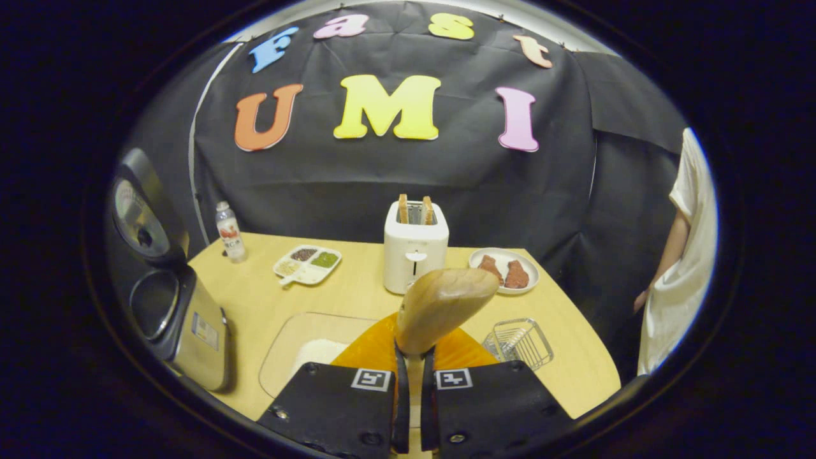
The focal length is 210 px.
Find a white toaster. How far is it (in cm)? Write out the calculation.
Pixel: (415, 241)
Edge pixels: (384, 247), (446, 248)
Span in pixels = sqrt((446 - 384)**2 + (248 - 247)**2) = 62 px
Actual span ~ 11.6 cm
Distance = focal length * actual span / span in pixels = 210 * 11.6 / 62 = 39.3 cm
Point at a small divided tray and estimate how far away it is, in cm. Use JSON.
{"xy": [310, 262], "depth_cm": 48.3}
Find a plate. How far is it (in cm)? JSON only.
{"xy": [502, 255], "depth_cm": 56.7}
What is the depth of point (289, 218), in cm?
66.5
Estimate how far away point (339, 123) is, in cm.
55.8
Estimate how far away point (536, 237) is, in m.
0.772
